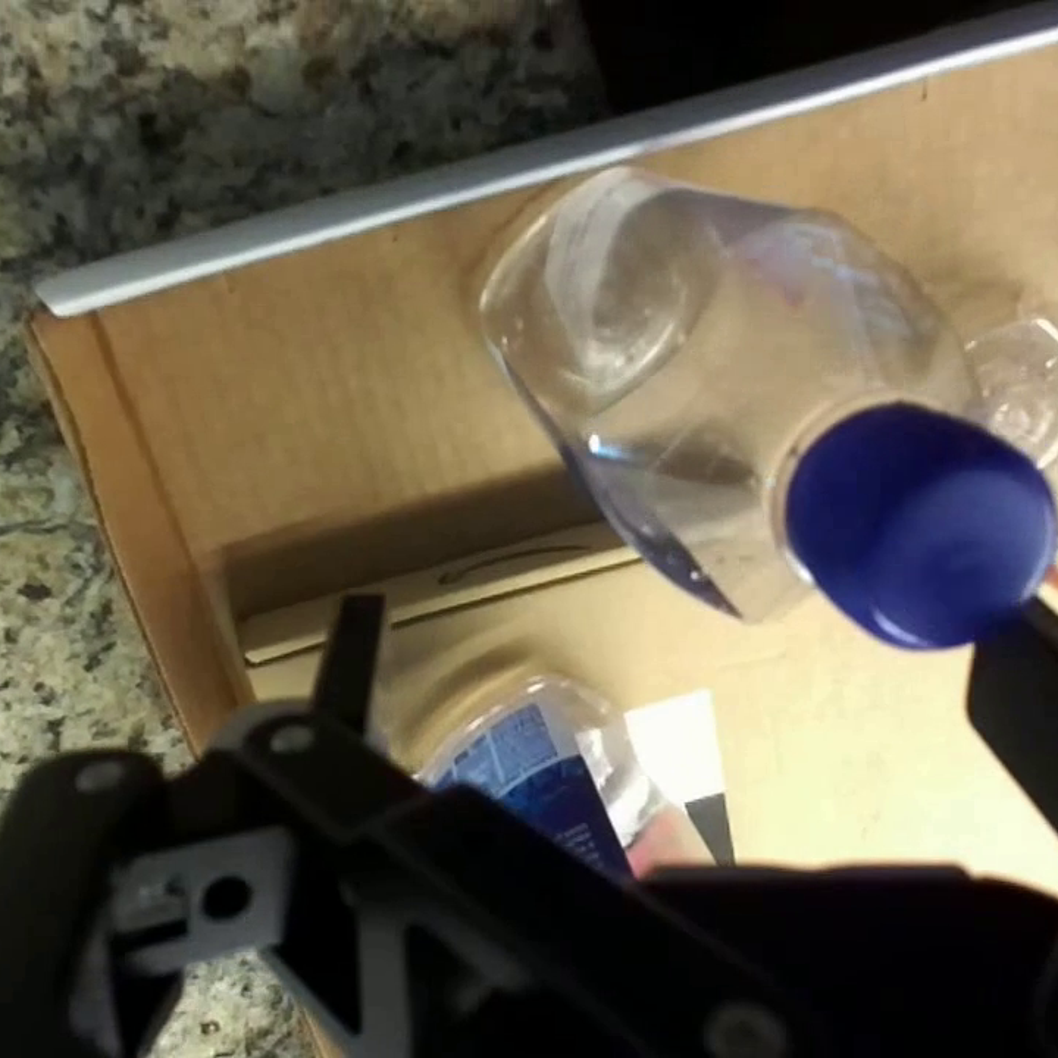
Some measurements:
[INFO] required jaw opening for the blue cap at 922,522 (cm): 3
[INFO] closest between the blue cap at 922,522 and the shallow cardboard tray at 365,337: blue cap
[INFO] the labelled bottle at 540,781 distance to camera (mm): 261
